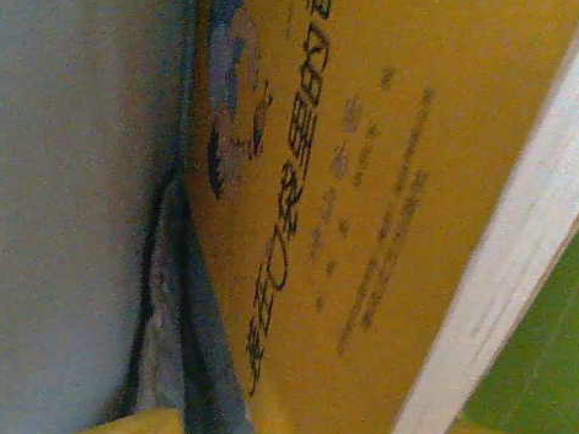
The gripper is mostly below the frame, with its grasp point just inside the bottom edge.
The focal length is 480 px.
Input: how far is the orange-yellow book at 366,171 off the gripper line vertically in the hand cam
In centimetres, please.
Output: Up by 5.3 cm
